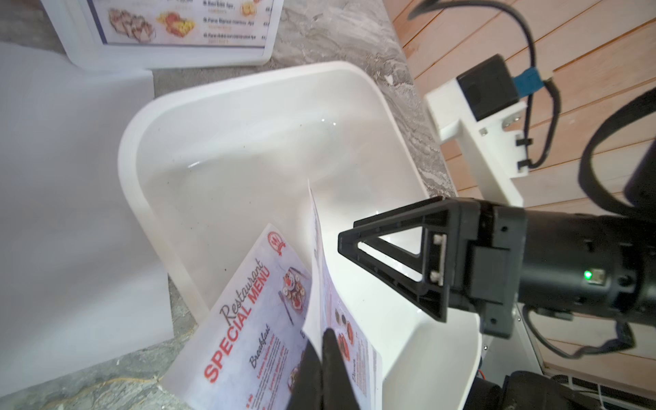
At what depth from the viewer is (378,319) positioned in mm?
282

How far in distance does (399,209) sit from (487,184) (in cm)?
5.7

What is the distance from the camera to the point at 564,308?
132mm

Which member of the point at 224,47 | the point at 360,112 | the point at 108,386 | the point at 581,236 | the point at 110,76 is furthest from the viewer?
the point at 360,112

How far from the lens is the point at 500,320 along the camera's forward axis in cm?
12.5

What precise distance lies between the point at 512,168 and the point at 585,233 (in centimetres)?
5.1

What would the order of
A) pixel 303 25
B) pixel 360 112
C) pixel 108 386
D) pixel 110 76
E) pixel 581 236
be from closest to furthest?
pixel 581 236 → pixel 108 386 → pixel 110 76 → pixel 360 112 → pixel 303 25

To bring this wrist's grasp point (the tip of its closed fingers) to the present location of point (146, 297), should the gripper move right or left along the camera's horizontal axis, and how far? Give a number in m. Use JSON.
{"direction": "left", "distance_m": 0.132}

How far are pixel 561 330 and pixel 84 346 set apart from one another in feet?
2.409

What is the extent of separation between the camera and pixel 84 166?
16.5 centimetres

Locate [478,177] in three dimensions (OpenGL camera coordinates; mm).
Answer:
(105, 21, -155)

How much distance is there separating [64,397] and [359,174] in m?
0.299

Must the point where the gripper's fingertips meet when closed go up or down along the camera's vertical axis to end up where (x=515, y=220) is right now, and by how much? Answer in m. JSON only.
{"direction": "up", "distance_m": 0.045}

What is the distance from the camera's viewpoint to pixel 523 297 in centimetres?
13.8

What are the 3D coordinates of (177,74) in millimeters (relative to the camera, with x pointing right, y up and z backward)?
(-131, 114, -208)

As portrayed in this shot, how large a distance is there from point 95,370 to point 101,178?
0.123 meters

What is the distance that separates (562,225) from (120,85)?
0.326m

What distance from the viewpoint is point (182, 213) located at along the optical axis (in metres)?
0.189

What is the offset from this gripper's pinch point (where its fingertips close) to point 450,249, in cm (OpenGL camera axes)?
(7.5, 2.8, -3.9)

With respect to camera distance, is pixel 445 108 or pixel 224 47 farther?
pixel 224 47

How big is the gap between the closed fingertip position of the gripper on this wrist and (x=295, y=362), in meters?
0.077

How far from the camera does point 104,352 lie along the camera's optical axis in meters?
0.156

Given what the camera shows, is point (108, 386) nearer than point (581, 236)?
No

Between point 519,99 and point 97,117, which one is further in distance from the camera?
point 97,117

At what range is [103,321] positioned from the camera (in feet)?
0.518

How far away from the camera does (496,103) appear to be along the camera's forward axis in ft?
0.469

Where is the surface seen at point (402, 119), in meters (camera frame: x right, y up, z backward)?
(0.135, 0.142, -0.384)
